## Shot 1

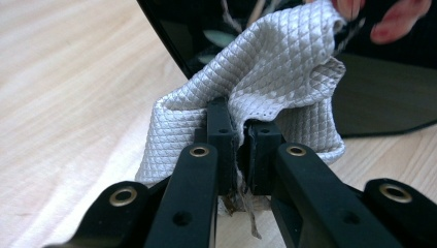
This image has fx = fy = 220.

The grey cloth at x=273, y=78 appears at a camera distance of 8 cm.
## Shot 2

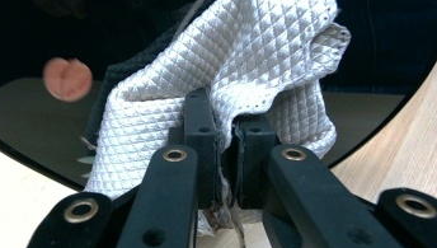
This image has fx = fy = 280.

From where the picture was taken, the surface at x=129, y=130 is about 10 cm away.
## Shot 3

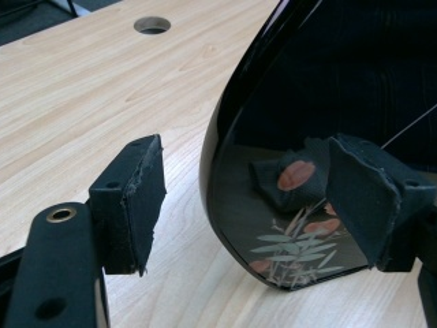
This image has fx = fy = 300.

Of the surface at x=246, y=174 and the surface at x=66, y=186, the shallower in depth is the surface at x=246, y=174.
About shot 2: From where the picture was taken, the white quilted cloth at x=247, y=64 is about 9 cm away.
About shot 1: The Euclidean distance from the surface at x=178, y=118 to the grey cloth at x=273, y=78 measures 4 cm.
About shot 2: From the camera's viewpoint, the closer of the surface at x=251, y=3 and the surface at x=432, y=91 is the surface at x=251, y=3.
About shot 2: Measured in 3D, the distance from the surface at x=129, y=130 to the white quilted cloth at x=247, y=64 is 5 cm.
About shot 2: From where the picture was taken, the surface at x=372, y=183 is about 19 cm away.
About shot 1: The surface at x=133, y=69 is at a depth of 17 cm.
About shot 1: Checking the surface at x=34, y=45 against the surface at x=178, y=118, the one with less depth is the surface at x=178, y=118.
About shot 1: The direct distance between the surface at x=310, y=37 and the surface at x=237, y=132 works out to 4 cm.
